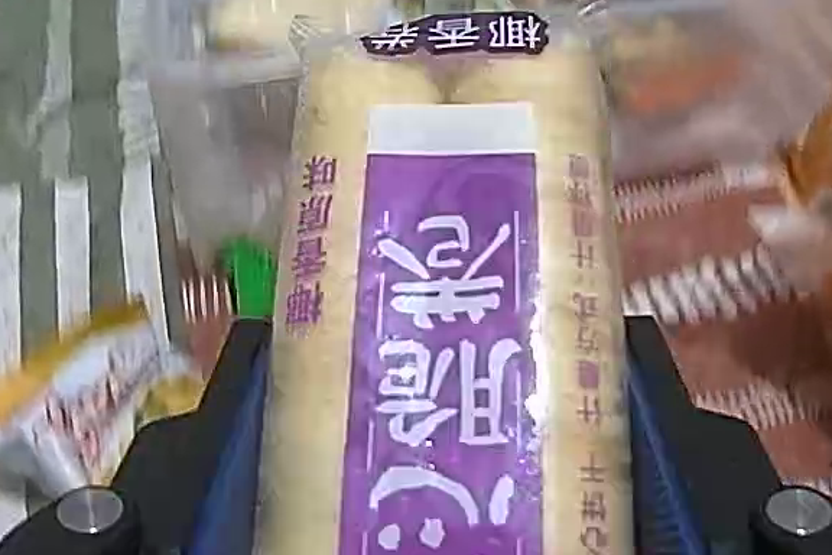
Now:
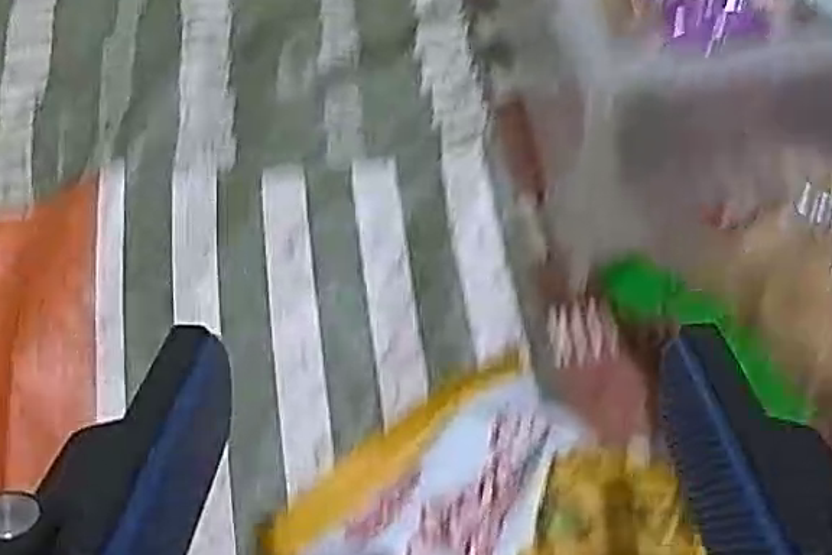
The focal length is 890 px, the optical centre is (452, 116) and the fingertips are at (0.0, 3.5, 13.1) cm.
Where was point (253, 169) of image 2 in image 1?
out of view
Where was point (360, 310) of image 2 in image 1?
[51, 282]
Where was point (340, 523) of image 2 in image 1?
out of view
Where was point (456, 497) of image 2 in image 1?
[76, 397]
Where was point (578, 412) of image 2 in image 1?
[189, 352]
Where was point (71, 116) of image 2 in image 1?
out of view
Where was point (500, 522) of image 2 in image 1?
[110, 420]
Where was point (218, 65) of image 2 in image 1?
out of view
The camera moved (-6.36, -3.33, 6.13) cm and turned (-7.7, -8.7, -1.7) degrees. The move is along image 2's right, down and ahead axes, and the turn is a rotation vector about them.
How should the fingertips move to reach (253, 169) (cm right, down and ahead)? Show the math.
Match in image 1: out of view, so can't triangulate
Depth by eye ≈ 23.2 cm
Right of the camera = (x - centre x) * depth / focal length = (253 - 452) * 23.2 / 890 = -5.2 cm
Down from the camera = (y - centre y) * depth / focal length = (169 - 116) * 23.2 / 890 = 1.4 cm
From the fingertips = (right, down, depth) - fingertips = (-5.2, 1.4, 23.2) - (0.0, 3.5, 13.1) = (-5.2, -2.1, 10.1) cm
Would closing now pinch that exact spot? no
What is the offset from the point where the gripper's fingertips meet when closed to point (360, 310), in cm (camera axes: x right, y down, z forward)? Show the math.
Match in image 1: (51, 282)
Lens distortion: too large to triangulate
Depth by eye ≈ 21.1 cm
Right of the camera = (x - centre x) * depth / focal length = (360 - 452) * 21.1 / 890 = -2.2 cm
Down from the camera = (y - centre y) * depth / focal length = (310 - 116) * 21.1 / 890 = 4.6 cm
From the fingertips = (right, down, depth) - fingertips = (-2.2, 4.6, 21.1) - (0.0, 3.5, 13.1) = (-2.2, 1.1, 8.0) cm
Would closing now pinch that exact spot? no
